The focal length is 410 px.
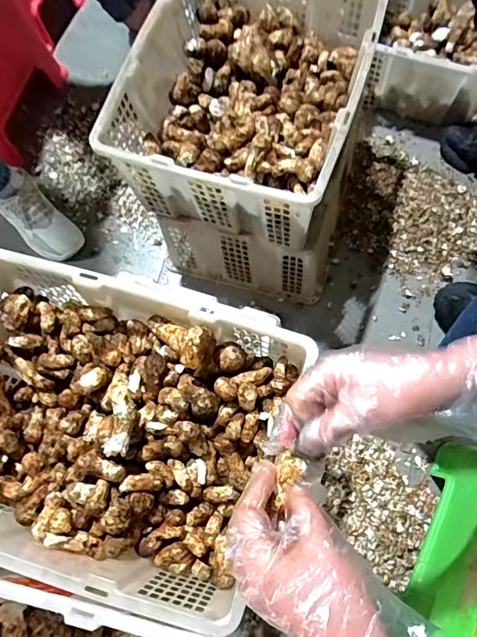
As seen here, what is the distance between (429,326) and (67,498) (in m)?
0.730

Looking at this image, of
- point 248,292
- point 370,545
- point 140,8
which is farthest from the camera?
point 140,8

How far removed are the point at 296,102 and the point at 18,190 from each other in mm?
605

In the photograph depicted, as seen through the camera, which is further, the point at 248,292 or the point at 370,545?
the point at 248,292

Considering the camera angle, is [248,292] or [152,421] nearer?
[152,421]

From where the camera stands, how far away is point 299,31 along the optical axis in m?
0.905

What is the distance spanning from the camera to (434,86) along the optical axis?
0.987 metres

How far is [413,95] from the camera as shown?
41.33 inches

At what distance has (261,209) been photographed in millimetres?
669

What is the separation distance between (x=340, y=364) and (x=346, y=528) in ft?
1.706

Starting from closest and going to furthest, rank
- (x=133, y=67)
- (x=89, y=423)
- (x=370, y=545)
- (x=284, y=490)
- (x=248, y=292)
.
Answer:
(x=284, y=490), (x=89, y=423), (x=370, y=545), (x=133, y=67), (x=248, y=292)

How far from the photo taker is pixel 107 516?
0.480 m

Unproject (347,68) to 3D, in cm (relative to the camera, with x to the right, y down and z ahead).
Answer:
(20.9, -45.7, 81.9)

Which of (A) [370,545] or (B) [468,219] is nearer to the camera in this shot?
(A) [370,545]

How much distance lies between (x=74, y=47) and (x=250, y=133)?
113.0 cm

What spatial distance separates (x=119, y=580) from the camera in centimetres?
44.6

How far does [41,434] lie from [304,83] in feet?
2.546

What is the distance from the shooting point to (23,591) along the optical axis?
1.433 ft

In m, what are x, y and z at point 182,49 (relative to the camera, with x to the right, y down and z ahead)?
(-0.096, -0.483, 0.846)

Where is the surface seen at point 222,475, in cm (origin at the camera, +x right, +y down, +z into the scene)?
(-2.1, 22.7, 56.6)

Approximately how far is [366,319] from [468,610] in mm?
560

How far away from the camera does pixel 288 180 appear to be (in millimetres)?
694

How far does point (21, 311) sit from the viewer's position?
2.068 feet
